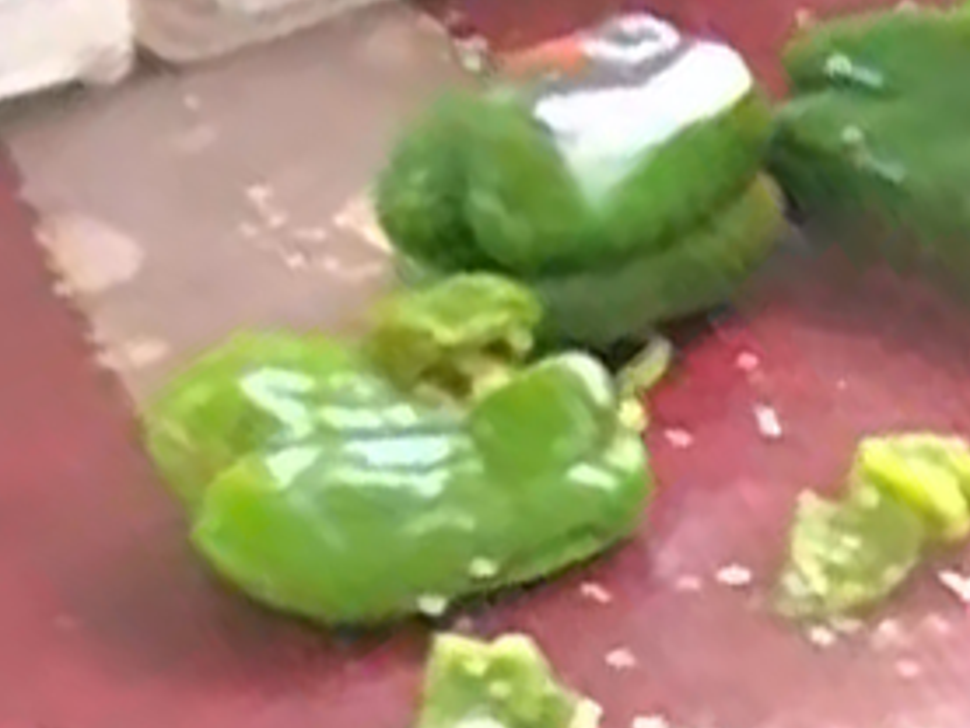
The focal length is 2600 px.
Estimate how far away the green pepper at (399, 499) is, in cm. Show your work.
Edges: (150, 450), (651, 490)
Actual size ≈ 13.9 cm
Apparent size = sqrt((651 - 150)^2 + (490 - 450)^2) = 503 px
Distance = focal length * actual size / apparent size = 2600 * 13.9 / 503 = 71.8 cm
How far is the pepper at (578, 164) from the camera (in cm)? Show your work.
Edges: (373, 192), (783, 192)
Actual size ≈ 12.8 cm
Apparent size = 783 - 373 = 410 px
Distance = focal length * actual size / apparent size = 2600 * 12.8 / 410 = 81.2 cm
